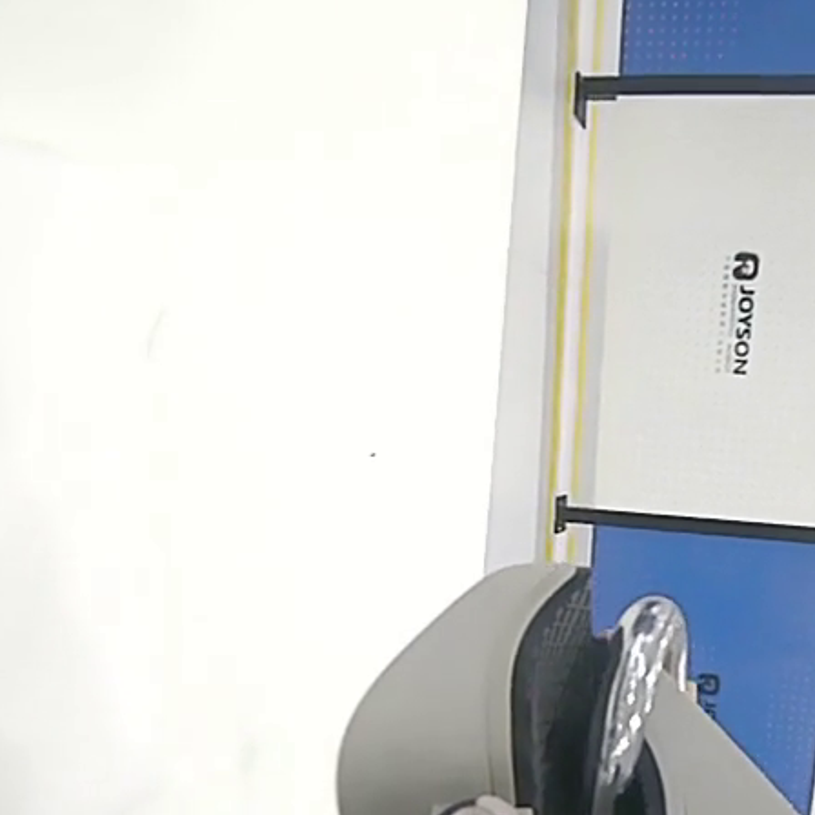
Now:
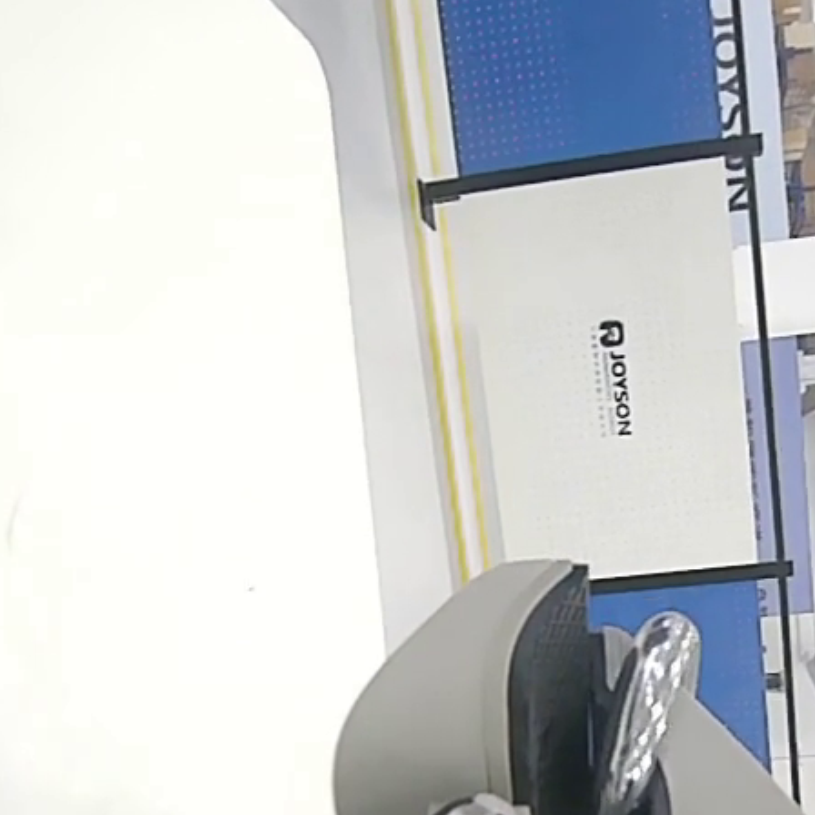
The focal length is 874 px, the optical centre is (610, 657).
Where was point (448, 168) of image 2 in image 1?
[610, 64]
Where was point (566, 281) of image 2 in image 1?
[710, 203]
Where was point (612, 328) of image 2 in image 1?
[747, 261]
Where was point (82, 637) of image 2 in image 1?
[198, 469]
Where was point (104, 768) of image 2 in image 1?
[199, 612]
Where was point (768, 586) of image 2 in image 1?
out of view
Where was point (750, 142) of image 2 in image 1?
out of view
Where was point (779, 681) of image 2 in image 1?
out of view
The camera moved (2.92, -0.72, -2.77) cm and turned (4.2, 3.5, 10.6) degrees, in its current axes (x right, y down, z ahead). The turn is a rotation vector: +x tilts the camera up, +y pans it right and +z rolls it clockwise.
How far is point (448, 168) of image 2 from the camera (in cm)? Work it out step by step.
In image 1: (610, 64)
Lens distortion: too large to triangulate
Depth ≈ 272.5 cm
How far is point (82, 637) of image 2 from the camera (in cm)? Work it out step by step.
In image 1: (198, 469)
Lens distortion: too large to triangulate
Depth ≈ 33.3 cm
